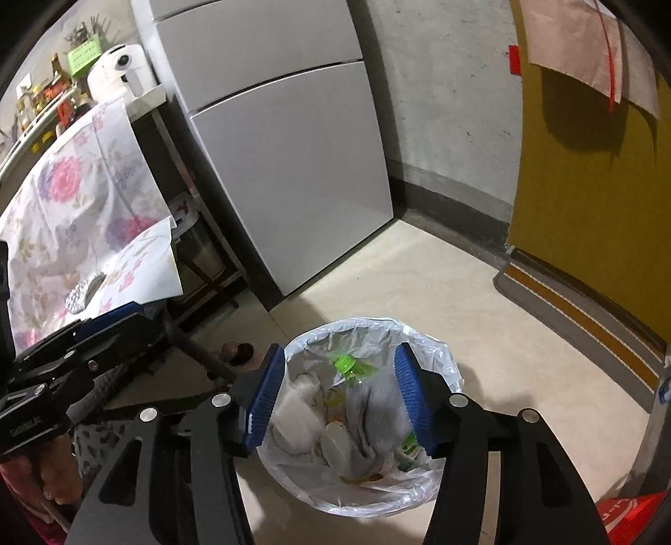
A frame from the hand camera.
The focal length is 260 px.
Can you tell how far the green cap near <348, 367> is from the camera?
approx. 40.7 centimetres
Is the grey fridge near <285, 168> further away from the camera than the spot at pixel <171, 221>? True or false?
true
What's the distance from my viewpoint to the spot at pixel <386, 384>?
approx. 39.2 centimetres
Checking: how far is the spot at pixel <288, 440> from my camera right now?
approx. 31.6 centimetres
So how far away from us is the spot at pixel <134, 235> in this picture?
approx. 44.0 centimetres
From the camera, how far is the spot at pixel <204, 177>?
approx. 58.5 centimetres
